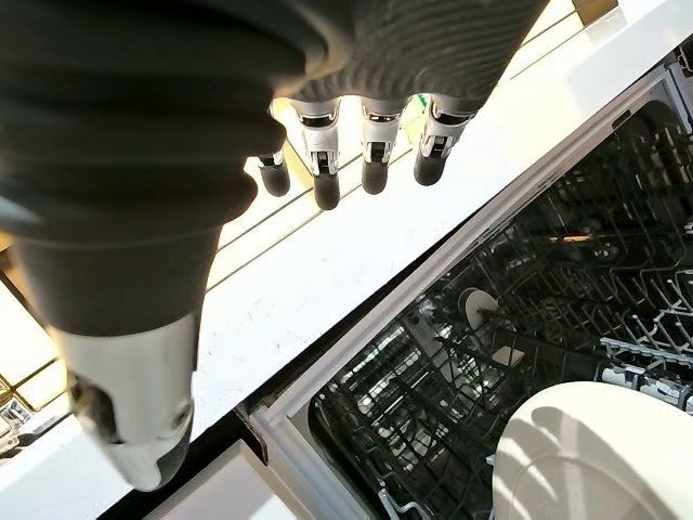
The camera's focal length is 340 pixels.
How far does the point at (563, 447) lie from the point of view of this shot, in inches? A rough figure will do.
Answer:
9 inches.
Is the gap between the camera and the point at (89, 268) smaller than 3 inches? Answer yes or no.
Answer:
Yes.
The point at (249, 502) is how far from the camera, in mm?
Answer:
190 millimeters.
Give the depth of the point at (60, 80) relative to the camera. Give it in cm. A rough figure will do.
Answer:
4 centimeters.
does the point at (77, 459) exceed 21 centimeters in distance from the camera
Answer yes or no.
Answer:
No.
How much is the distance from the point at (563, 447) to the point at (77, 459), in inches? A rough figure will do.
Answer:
11 inches.
